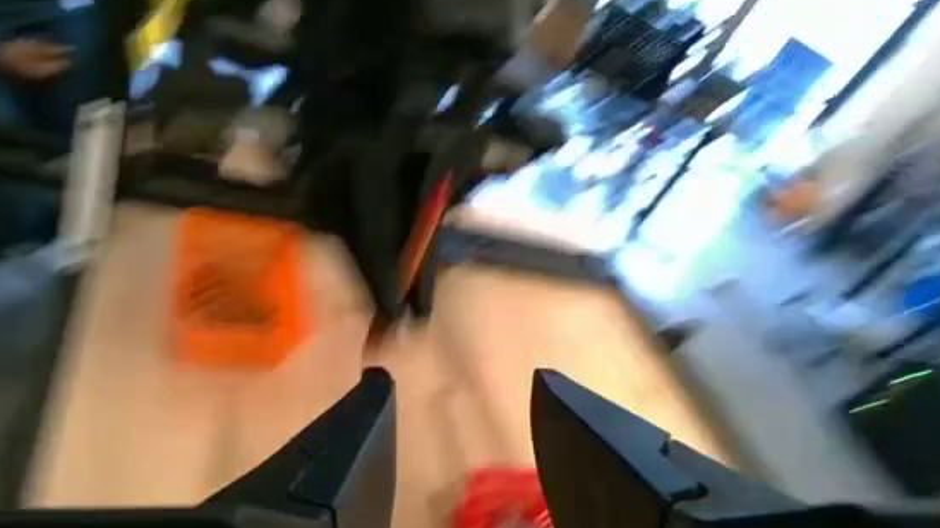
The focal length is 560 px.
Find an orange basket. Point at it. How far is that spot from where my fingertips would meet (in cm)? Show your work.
Where the fingertips would meet: pixel (474, 392), depth ≈ 10.9 cm
Orange basket: pixel (256, 242), depth ≈ 56.2 cm
Ahead = object depth − fingertip depth = 56.2 − 10.9 = 45.3 cm
Right of the fingertips ≈ -17.7 cm
Down from the fingertips ≈ -7.5 cm
Distance = √(ahead² + right² + down²) = √(45.3² + (-17.7)² + (-7.5)²) = 49.2 cm
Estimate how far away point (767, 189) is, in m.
4.935
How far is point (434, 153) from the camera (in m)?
0.224
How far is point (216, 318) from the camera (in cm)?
52.1
